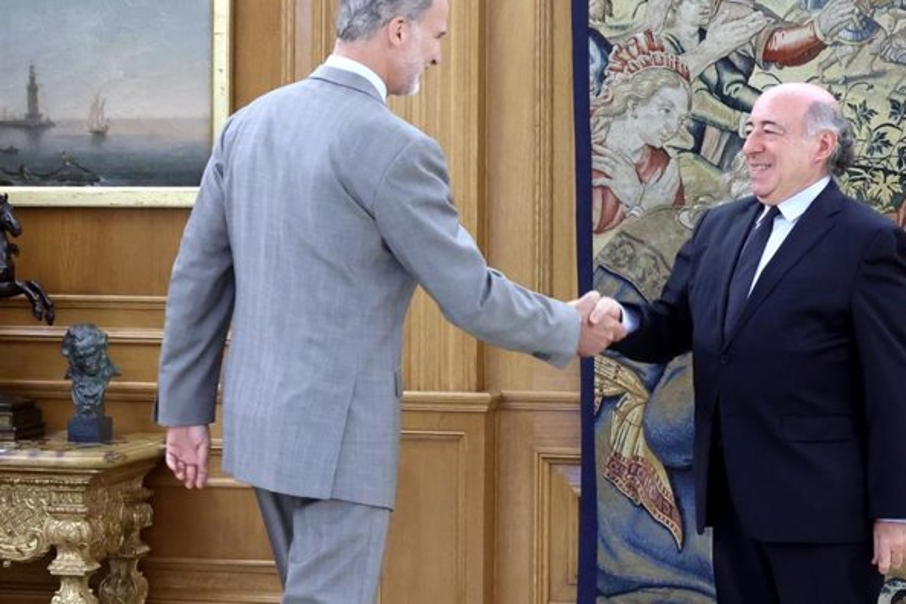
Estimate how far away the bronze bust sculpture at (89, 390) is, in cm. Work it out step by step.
Opposite edges: (87, 324), (94, 444)
Actual size ≈ 38.3 cm
Apparent size = √((94 − 87)² + (444 − 324)²) = 120 px
Focal length ≈ 1430 px
Distance from the camera = focal length × actual size ÷ apparent size = 1430 × 38.3 ÷ 120 = 456.4 cm
